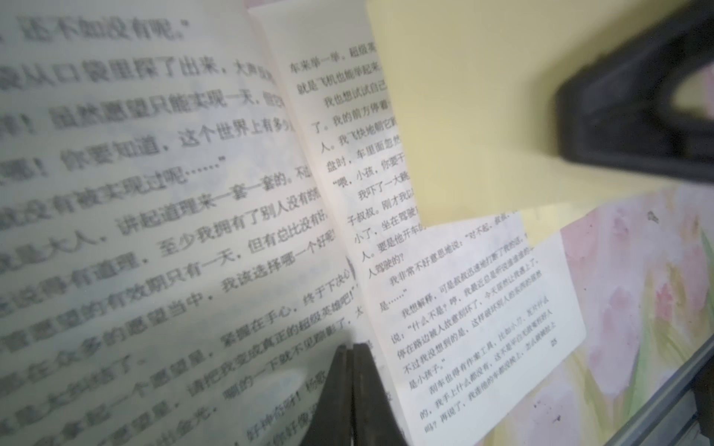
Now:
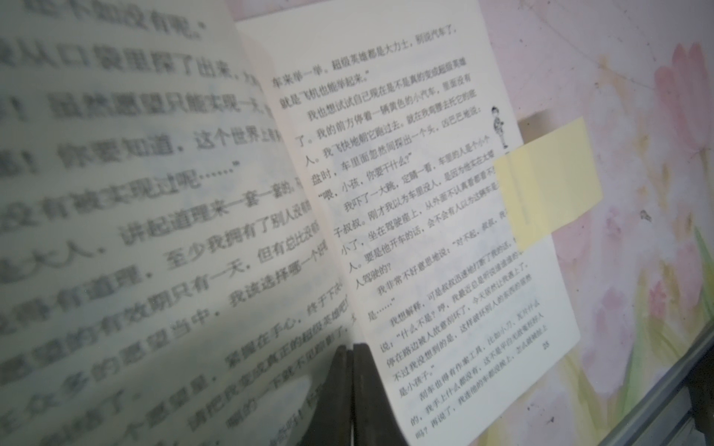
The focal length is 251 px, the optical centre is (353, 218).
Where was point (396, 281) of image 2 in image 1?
[408, 272]
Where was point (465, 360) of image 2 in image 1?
[476, 356]
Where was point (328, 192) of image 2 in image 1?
[343, 179]
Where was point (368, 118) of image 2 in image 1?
[384, 107]
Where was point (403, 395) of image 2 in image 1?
[413, 387]
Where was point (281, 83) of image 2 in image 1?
[298, 68]
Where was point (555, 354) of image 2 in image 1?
[563, 352]
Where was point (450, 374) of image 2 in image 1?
[461, 369]
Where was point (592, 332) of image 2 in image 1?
[599, 332]
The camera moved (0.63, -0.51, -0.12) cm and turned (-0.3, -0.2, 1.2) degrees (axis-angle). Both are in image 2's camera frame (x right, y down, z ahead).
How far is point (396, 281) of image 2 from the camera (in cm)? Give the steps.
In image 1: (408, 272)
Lens distortion: small
Corrected for the turn = (408, 272) rotated by (0.3, 0.2, -1.2) degrees = (410, 269)
Shift in x = 410 - 396 = 14 px
Pixels from centre = 410 - 353 = 57 px
Depth = (focal length * move right - pixels from centre * move ahead) / shift = (251 * 0.63 - 57 * (-0.12)) / 14 = (158.13 - (-6.84)) / 14 = 164.97 / 14 = 11.8 cm
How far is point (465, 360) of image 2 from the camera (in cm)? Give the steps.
In image 1: (476, 356)
Lens distortion: small, but non-square pixels can throw off triangulation
Depth ≈ 12.7 cm
